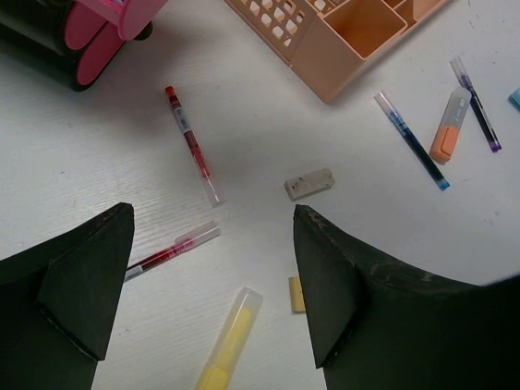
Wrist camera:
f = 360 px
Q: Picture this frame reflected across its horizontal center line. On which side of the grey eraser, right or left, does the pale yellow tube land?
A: left
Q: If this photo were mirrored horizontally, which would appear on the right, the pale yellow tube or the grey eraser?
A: the pale yellow tube
